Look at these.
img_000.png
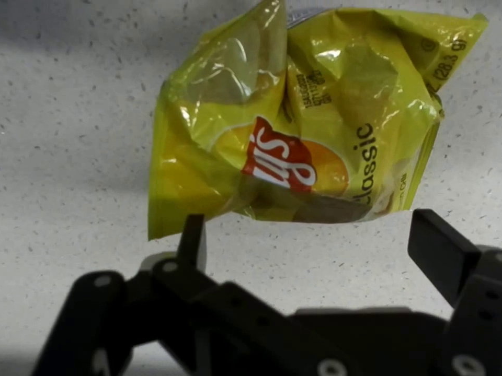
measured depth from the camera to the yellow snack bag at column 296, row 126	18.1cm
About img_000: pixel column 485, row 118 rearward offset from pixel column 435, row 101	3.9cm
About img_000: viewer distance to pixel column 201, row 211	17.2cm
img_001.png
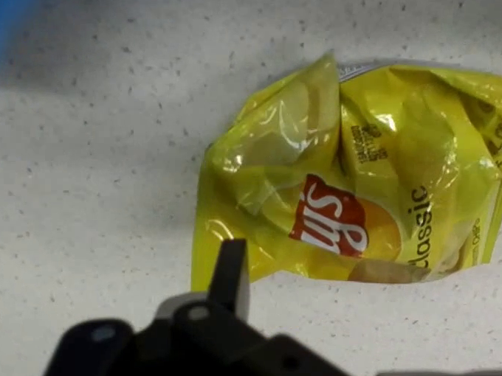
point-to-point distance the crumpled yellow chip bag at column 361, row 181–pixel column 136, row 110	10.8cm
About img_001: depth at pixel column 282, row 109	20.8cm
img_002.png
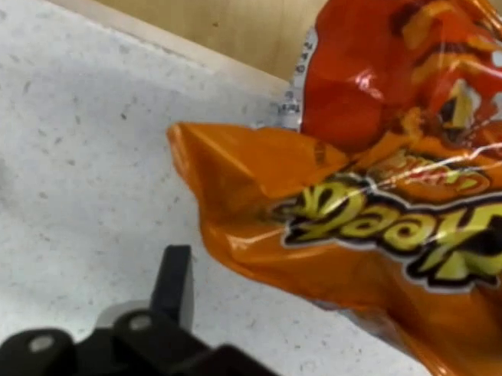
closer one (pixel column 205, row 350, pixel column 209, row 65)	pixel column 205, row 350
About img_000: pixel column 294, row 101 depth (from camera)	17.9cm
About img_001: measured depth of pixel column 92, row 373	9.5cm
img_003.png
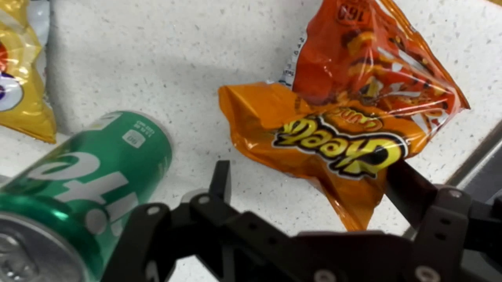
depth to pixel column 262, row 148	13.4cm
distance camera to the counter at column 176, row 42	17.2cm
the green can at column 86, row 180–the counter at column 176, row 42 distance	9.3cm
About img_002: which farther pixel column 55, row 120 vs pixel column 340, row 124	pixel column 55, row 120
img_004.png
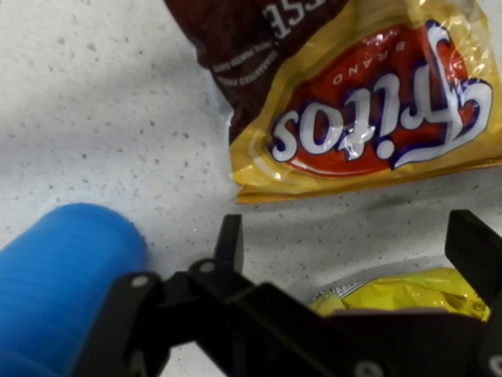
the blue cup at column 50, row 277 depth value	15.0cm
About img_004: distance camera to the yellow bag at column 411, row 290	19.5cm
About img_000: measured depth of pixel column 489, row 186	23.9cm
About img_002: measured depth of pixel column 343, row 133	13.4cm
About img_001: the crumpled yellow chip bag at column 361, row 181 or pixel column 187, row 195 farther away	pixel column 187, row 195
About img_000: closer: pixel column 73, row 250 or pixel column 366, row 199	pixel column 366, row 199
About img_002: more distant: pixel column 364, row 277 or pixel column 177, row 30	pixel column 177, row 30
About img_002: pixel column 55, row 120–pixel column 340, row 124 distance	9.9cm
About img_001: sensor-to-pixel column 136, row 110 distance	25.3cm
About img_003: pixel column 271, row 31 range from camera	16.6cm
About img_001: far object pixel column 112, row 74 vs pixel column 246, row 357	pixel column 112, row 74
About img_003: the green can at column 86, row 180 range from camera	12.5cm
